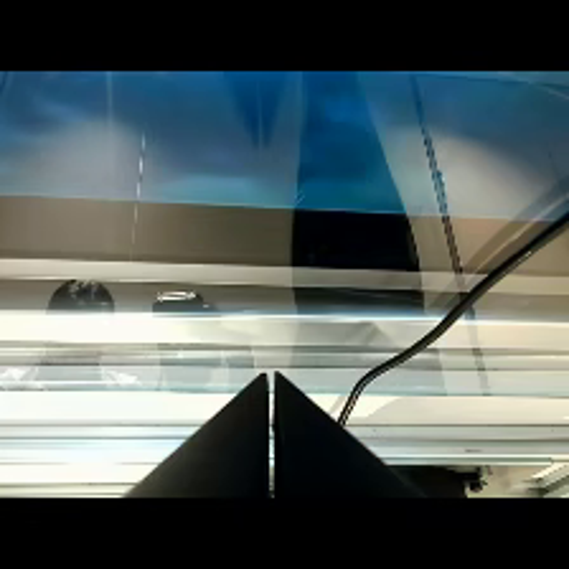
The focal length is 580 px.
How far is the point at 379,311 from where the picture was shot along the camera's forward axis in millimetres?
414

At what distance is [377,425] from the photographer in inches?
20.41

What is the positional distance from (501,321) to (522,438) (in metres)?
0.18

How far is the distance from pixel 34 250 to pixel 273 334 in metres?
0.17

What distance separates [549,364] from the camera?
1.477ft

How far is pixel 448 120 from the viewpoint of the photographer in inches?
15.55

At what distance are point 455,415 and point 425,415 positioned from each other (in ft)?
0.08

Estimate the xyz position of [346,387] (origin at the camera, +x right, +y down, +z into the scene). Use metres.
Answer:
(0.076, 0.054, 0.443)

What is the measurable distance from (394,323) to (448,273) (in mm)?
51

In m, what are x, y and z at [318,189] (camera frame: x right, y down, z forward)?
(0.046, -0.081, 0.373)

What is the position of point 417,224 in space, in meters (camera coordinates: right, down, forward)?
(0.116, -0.062, 0.395)

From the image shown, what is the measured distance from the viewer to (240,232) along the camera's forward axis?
38.2 centimetres

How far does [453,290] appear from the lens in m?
0.41

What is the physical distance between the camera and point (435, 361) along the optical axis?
455 mm

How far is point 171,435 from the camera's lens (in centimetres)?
49.0

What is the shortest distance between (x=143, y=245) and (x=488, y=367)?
28.1 cm

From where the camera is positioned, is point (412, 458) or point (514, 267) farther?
point (412, 458)

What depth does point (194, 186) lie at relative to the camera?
1.204 ft

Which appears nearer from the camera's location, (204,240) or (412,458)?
(204,240)

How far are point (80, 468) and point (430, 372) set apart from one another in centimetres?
31.3

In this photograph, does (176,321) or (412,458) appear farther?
(412,458)
